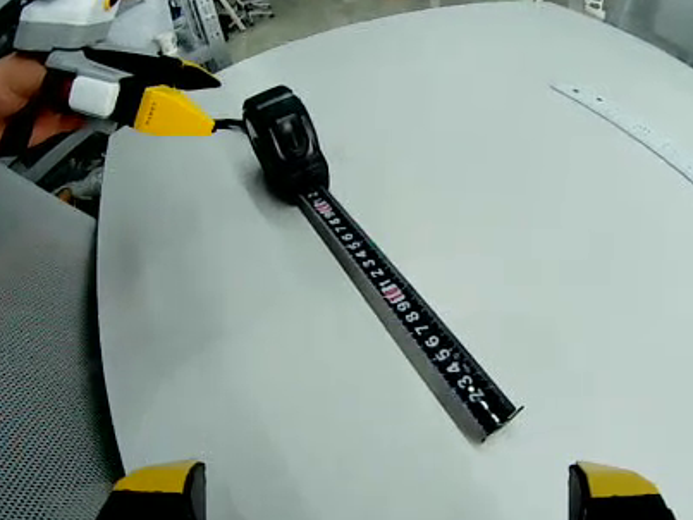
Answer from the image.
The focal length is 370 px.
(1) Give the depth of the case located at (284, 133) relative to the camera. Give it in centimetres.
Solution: 26.8 centimeters
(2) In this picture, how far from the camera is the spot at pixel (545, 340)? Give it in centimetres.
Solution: 19.6 centimeters
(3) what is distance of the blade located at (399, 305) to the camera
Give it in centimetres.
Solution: 21.4 centimeters
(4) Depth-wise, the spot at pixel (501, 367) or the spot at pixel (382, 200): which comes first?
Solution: The spot at pixel (501, 367)
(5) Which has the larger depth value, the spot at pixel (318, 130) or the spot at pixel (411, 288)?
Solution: The spot at pixel (318, 130)
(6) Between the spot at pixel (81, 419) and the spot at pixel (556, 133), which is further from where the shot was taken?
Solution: The spot at pixel (556, 133)
